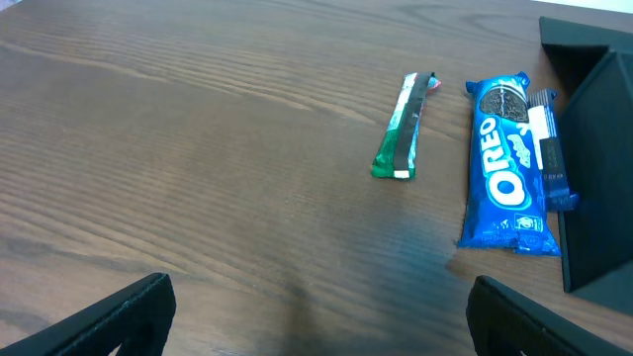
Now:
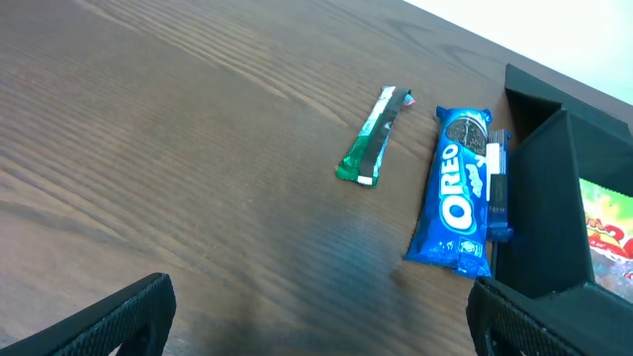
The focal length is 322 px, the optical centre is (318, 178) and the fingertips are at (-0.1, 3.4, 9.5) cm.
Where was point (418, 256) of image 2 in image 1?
[473, 241]
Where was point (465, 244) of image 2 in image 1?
[522, 220]
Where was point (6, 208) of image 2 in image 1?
[87, 260]
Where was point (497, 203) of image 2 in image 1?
[553, 169]
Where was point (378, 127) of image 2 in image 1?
[405, 117]
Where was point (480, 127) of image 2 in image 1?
[516, 92]
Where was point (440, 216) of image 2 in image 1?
[488, 195]
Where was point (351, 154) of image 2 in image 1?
[383, 151]
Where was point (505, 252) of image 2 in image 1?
[574, 220]
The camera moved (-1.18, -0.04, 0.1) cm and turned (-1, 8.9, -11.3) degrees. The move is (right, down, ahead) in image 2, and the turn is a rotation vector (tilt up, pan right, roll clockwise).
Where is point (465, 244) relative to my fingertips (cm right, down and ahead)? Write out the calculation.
In image 1: (522, 220)
Lens distortion: small
Corrected for the turn = (522, 220) rotated by (1, -8.9, 11.3) degrees = (447, 243)
Disparity in x = 447 - 465 = -18 px
Pixels from centre = 447 - 318 = 129 px
Depth = (focal length · move right - pixels from centre · move ahead) / disparity = (322 · (-1.18) - 129 · 0.1) / (-18) = (-379.96 - 12.9) / (-18) = -392.86 / (-18) = 21.8 cm
Right of the camera = (x - centre x) · depth / focal length = (465 - 318) · 21.8 / 322 = 10.0 cm
Down from the camera = (y - centre y) · depth / focal length = (244 - 178) · 21.8 / 322 = 4.5 cm
From the fingertips = (right, down, depth) - fingertips = (10.0, 4.5, 21.8) - (-0.1, 3.4, 9.5) = (10.1, 1.1, 12.3) cm
Between the fingers? no
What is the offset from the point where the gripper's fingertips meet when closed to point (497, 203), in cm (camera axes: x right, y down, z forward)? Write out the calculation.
In image 1: (553, 169)
Lens distortion: small
Corrected for the turn = (553, 169) rotated by (1, -8.9, 11.3) degrees = (482, 202)
Disparity in x = 482 - 497 = -15 px
Pixels from centre = 482 - 318 = 164 px
Depth = (focal length · move right - pixels from centre · move ahead) / disparity = (322 · (-1.18) - 164 · 0.1) / (-15) = (-379.96 - 16.4) / (-15) = -396.36 / (-15) = 26.4 cm
Right of the camera = (x - centre x) · depth / focal length = (497 - 318) · 26.4 / 322 = 14.7 cm
Down from the camera = (y - centre y) · depth / focal length = (203 - 178) · 26.4 / 322 = 2.0 cm
From the fingertips = (right, down, depth) - fingertips = (14.7, 2.0, 26.4) - (-0.1, 3.4, 9.5) = (14.8, -1.4, 16.9) cm
Between the fingers? no
